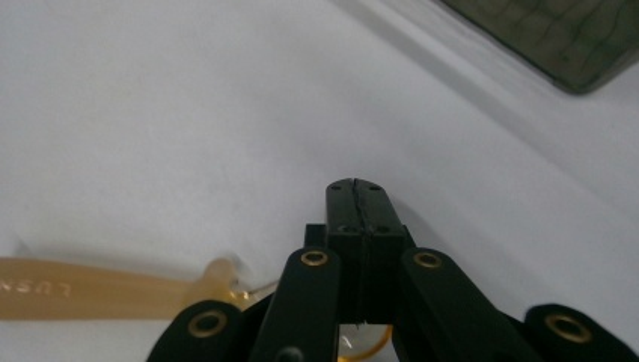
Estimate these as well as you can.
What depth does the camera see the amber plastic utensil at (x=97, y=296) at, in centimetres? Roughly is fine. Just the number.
11
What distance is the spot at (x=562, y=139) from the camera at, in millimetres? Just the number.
123
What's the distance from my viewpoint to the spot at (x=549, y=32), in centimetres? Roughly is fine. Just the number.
13
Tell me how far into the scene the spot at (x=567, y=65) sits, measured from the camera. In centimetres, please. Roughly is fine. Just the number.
13
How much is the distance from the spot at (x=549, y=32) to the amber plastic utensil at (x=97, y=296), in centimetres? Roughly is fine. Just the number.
20
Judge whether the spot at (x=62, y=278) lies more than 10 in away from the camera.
Nope.
